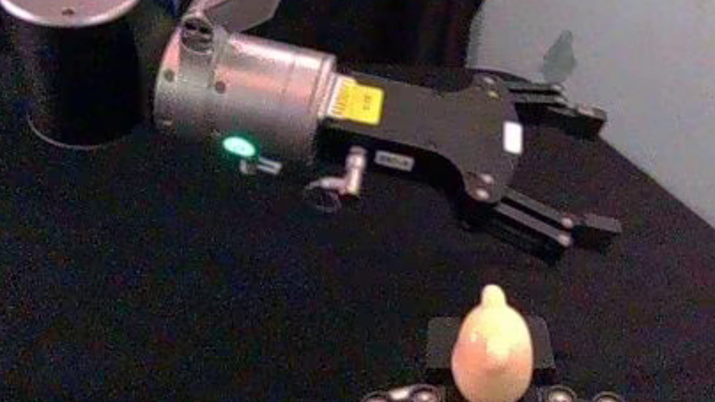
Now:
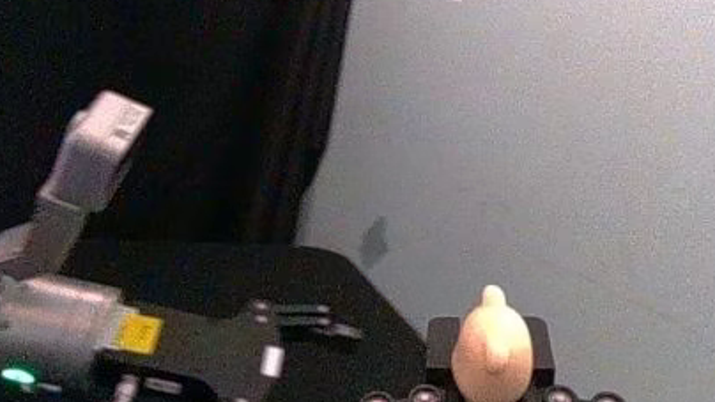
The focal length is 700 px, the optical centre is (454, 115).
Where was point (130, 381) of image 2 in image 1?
[359, 154]
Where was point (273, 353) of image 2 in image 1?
[512, 129]
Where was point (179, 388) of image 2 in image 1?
[412, 164]
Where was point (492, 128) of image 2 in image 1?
out of view
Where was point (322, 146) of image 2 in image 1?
out of view
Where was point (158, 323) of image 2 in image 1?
[379, 93]
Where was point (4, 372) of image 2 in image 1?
[224, 142]
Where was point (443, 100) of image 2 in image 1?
out of view
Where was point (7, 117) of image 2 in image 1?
out of view
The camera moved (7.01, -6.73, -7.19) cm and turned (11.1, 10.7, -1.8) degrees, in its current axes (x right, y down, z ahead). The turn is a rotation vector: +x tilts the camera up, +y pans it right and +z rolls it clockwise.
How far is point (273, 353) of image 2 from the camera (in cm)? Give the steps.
In image 1: (512, 129)
Lens distortion: small
With the camera's turn undone = (512, 129) rotated by (-11.1, -10.7, 1.8) degrees = (378, 267)
Disparity in x = 378 - 273 = 105 px
Pixels from centre = 378 - 454 = -76 px
Depth = (focal length * move right - pixels from centre * move ahead) / disparity = (700 * 7.01 - (-76) * (-7.19)) / 105 = (4907 - 546.44) / 105 = 4360.56 / 105 = 41.5 cm
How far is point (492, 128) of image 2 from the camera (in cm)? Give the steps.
In image 1: out of view, so can't triangulate
Depth: about 71.5 cm
